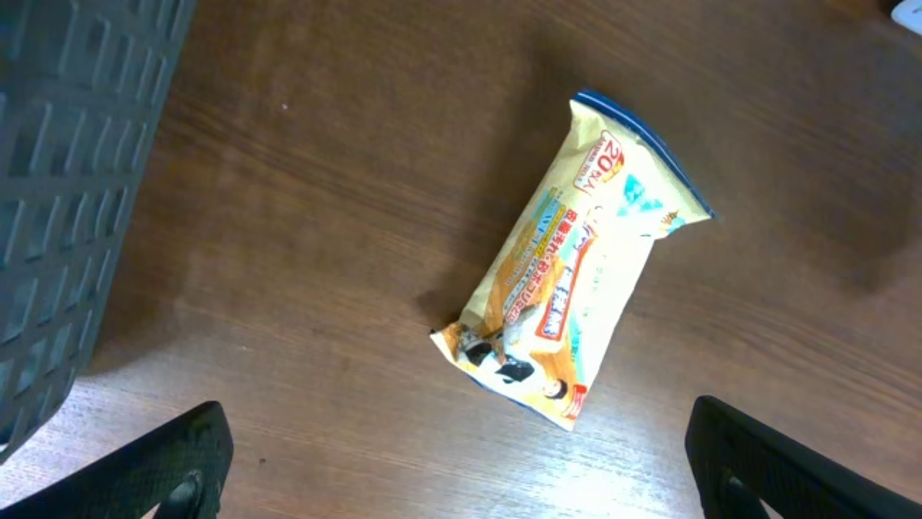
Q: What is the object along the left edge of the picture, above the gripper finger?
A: It is part of a grey plastic basket.
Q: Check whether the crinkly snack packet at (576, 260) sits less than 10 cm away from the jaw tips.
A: no
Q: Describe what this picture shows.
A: A small cream-coloured packet with colourful printing and blue edges lies on a brown wooden surface between the two black gripper fingers, with part of a grey slotted basket at the left.
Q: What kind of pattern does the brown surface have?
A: Wood grain
